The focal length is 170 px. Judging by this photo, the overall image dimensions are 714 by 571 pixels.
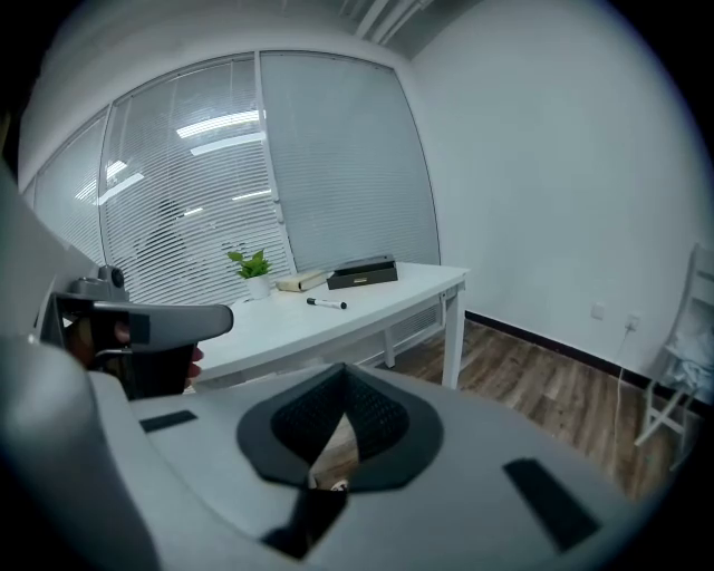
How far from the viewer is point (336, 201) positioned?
0.873 meters

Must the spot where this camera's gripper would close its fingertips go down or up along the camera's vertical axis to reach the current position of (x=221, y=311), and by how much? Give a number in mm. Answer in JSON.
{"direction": "up", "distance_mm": 30}

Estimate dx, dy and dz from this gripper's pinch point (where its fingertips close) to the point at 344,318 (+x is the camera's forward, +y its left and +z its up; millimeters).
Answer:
(231, 13, -17)

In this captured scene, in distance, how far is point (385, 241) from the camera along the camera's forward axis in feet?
3.405

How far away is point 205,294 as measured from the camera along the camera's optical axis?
2.187ft

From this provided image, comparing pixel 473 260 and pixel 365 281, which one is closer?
pixel 365 281

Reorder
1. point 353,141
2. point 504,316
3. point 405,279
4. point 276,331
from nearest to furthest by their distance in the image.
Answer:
point 276,331 → point 405,279 → point 353,141 → point 504,316

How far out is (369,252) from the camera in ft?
3.300

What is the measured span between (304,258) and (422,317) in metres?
0.973

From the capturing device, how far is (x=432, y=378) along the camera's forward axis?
0.899 metres

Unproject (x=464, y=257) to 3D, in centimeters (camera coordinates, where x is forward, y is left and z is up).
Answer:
(111.3, -82.4, 20.1)

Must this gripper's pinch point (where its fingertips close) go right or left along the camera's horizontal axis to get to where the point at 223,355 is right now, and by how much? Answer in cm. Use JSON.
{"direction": "left", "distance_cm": 24.6}

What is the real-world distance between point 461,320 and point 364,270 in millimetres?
401

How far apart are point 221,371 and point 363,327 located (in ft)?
0.950

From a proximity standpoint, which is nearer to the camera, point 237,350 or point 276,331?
point 237,350

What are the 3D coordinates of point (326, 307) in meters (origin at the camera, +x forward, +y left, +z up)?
(0.413, 0.068, -0.058)

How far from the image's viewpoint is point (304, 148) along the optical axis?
0.748m

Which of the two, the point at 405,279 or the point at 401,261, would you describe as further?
the point at 401,261

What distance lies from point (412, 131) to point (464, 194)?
63.9cm

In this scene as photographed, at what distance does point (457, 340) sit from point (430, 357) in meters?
0.622

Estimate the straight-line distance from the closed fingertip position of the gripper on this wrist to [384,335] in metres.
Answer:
0.990

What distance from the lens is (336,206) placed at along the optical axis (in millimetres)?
879

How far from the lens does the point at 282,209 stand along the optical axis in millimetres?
772

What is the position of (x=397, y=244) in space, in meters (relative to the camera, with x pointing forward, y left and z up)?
(1.080, -0.291, 0.260)

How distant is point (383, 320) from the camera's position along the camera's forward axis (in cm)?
37.1

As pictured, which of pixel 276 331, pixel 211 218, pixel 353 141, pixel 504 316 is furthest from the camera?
pixel 504 316

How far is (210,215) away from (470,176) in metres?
1.531
